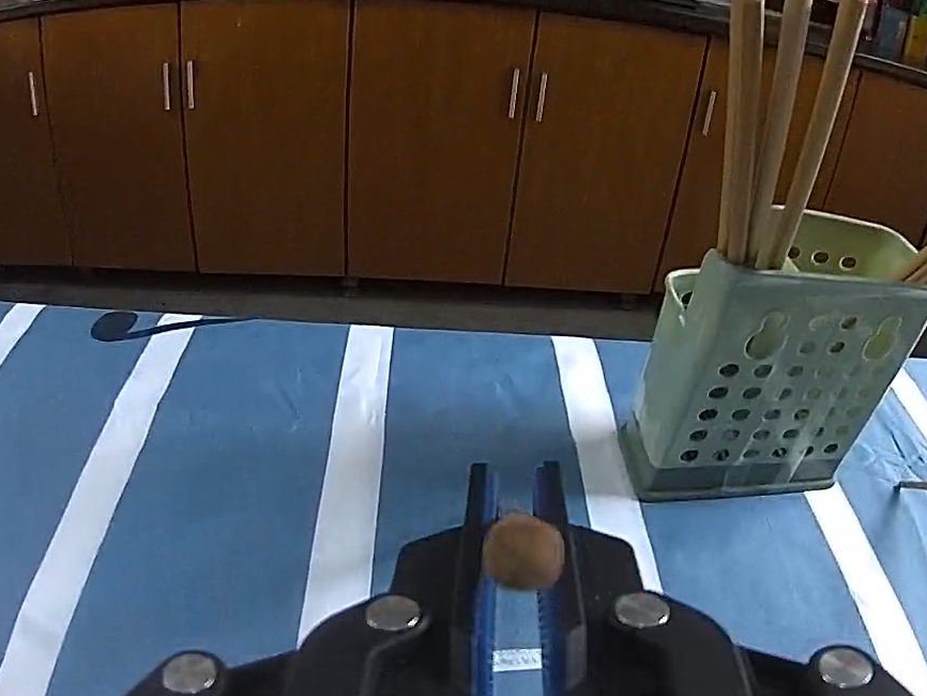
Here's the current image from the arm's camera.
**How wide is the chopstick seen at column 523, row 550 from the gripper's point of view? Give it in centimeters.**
1.1 cm.

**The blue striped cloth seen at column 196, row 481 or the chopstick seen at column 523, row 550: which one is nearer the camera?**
The chopstick.

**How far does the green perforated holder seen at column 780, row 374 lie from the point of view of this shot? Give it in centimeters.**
29.5 cm.

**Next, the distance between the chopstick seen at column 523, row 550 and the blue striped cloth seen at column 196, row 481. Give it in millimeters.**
277 mm.

